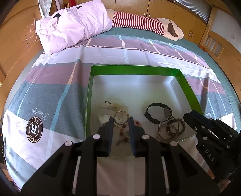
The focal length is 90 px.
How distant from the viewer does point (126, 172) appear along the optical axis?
147 mm

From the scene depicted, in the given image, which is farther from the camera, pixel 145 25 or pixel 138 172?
pixel 145 25

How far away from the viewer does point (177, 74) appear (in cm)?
26.4

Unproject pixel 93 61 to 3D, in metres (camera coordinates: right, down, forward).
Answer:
(-0.105, -0.138, 0.342)

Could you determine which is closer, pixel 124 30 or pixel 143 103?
pixel 143 103

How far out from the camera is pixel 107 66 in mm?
223

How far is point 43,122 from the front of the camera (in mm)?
185

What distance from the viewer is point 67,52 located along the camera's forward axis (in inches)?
14.93

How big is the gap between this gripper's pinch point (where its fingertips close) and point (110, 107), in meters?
0.086

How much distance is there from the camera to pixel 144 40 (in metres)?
0.521

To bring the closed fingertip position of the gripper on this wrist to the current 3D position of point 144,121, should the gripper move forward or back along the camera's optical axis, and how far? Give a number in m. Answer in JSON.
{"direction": "forward", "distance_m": 0.092}

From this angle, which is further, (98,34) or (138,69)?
(98,34)

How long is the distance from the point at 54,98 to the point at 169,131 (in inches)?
13.57

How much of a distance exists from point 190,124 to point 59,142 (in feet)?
0.907

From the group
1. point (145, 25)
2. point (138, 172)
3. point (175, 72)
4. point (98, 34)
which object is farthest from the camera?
point (145, 25)

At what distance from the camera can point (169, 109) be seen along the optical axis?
0.701 feet

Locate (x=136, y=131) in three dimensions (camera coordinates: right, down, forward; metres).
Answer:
(0.016, 0.036, 0.089)

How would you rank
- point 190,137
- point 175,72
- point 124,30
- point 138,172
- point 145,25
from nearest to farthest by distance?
point 138,172 → point 190,137 → point 175,72 → point 124,30 → point 145,25

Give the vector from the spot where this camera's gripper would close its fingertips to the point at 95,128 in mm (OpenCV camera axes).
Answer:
(-54, 37, 58)

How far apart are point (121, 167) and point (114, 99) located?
0.171m

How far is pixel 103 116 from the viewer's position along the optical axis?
18.4 centimetres

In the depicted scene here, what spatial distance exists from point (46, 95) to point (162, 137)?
363 millimetres

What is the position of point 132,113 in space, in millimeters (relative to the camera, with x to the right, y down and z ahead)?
(31, 45, 231)

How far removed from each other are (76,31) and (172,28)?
0.864 meters

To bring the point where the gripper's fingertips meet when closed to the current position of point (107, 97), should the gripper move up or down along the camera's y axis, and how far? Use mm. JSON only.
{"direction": "up", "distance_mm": 31}

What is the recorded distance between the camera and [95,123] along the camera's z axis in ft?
0.636

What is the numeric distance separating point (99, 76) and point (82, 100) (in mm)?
81
